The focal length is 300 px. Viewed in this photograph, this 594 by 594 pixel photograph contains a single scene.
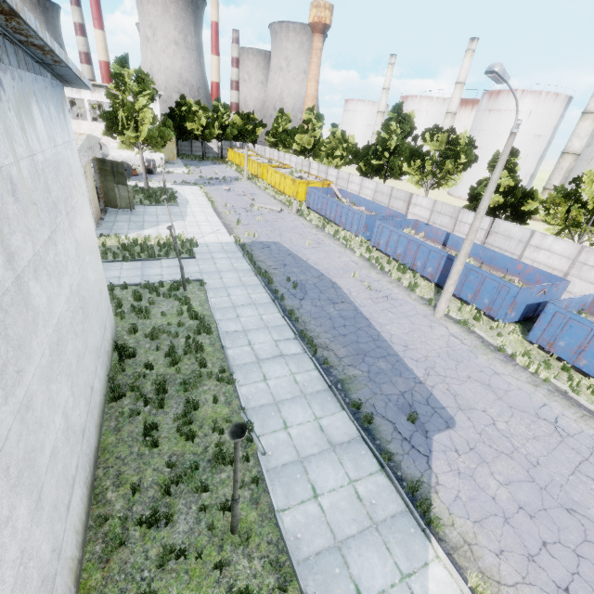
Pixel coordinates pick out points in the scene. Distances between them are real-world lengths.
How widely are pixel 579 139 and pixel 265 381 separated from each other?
178 ft

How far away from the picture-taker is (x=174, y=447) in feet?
25.8

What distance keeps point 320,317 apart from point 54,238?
10.4 m

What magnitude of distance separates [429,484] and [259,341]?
734cm

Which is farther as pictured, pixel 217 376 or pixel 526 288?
pixel 526 288

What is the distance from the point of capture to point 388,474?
7.82 m

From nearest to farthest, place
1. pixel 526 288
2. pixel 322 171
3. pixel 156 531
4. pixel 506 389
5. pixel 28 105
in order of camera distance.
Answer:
1. pixel 28 105
2. pixel 156 531
3. pixel 506 389
4. pixel 526 288
5. pixel 322 171

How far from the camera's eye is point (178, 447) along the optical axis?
7863 mm

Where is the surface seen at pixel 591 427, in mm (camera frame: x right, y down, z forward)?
(10108, 4473, 10188)

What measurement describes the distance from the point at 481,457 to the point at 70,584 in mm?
9921

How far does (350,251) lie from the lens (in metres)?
23.0

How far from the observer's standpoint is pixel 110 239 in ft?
63.4

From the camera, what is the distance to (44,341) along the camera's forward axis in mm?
5020

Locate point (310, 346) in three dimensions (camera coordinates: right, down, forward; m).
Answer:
(0.54, 2.01, 12.02)

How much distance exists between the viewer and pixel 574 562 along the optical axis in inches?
261

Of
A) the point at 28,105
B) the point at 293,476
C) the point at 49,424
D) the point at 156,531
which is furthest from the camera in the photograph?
the point at 293,476

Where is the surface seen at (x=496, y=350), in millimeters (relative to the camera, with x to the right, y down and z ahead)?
(9107, 2441, 13586)

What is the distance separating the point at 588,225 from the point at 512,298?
11.6 meters

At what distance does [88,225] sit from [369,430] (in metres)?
10.6

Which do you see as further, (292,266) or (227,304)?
(292,266)

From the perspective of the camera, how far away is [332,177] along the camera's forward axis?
41594mm

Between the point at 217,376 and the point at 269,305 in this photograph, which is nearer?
the point at 217,376

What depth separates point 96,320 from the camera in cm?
877
